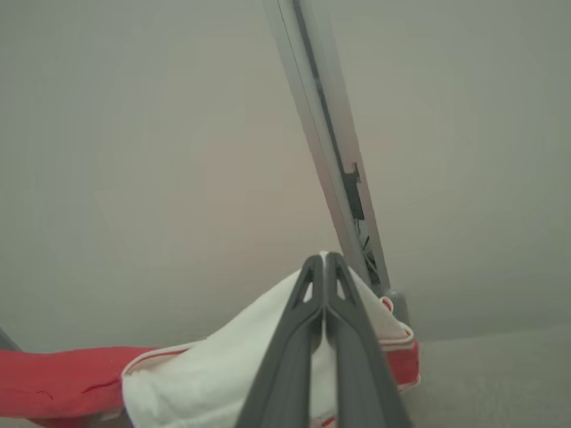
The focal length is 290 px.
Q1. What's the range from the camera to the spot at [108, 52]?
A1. 50.1 cm.

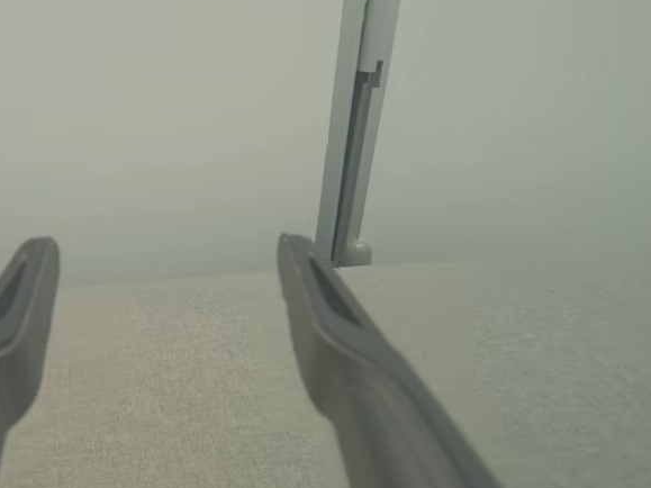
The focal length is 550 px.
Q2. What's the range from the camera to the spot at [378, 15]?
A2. 71.1 cm.

